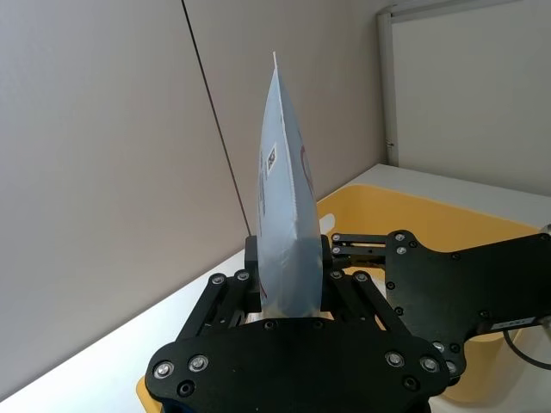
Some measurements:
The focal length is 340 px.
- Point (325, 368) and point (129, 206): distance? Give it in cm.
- Approx. 48 cm
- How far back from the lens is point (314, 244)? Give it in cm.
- Approx. 13 cm
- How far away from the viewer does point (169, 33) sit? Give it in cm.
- Approx. 48 cm
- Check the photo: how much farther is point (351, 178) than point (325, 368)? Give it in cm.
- Approx. 78 cm
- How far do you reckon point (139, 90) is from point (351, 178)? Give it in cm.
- Approx. 57 cm
